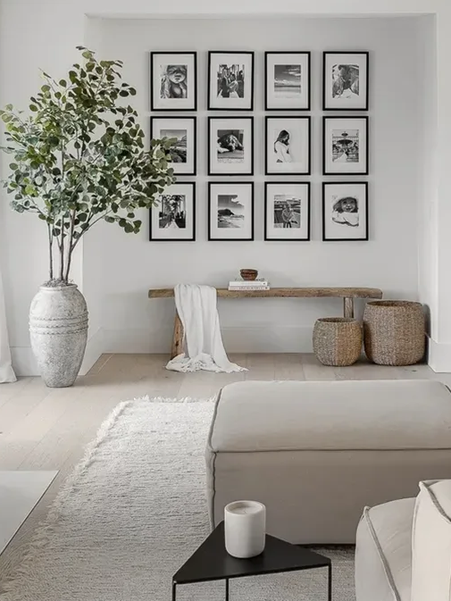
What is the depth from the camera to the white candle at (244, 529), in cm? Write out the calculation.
Edges: (244, 500), (244, 558)
Physical size parallel to the image plane ≈ 13.1 cm
Size in the image = 558 − 500 = 58 px
Focal length ≈ 920 px
Distance from the camera = focal length × physical size ÷ size in the image = 920 × 13.1 ÷ 58 = 207.8 cm
